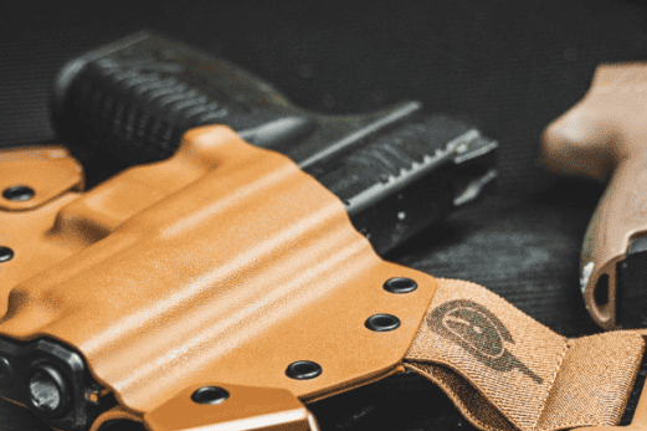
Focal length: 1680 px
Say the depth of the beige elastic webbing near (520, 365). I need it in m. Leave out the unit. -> 0.443
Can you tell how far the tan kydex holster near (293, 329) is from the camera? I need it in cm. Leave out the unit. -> 43.9
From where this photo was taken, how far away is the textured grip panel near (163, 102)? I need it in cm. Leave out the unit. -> 52.3
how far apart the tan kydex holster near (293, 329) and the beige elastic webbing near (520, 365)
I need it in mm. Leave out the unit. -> 61
